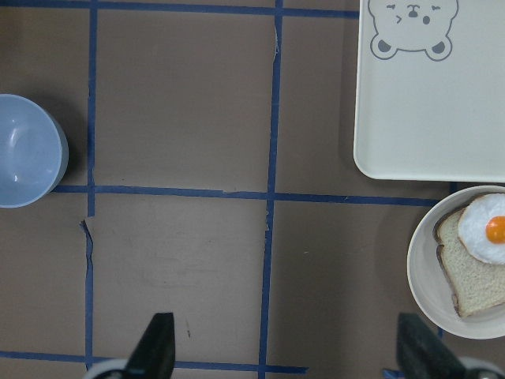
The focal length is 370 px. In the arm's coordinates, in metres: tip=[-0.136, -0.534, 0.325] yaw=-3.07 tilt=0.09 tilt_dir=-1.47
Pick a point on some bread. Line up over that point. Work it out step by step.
Bread: pixel (476, 280)
Spot straight below the gripper: (266, 227)
Offset right in the image ≈ 0.270 m
Offset up in the image ≈ -0.071 m
Image right, in the arm's axes = (cos(yaw), sin(yaw)) = (cos(-3.07), sin(-3.07)) = (-0.997, -0.072)
Image up, in the arm's axes = (-sin(yaw), cos(yaw)) = (0.072, -0.997)
Move = offset right × image right + offset up × image up = 0.270 × (-0.997, -0.072) + (-0.071) × (0.072, -0.997) = (-0.274, 0.051) m
Goal = tip + move = (-0.136, -0.534) + (-0.274, 0.051) = (-0.410, -0.483) m
Length of the move = √((-0.274)² + 0.051²) = 0.279 m
Lined up already (within 0.02 m)? 0.279 ≥ 0.02, so no
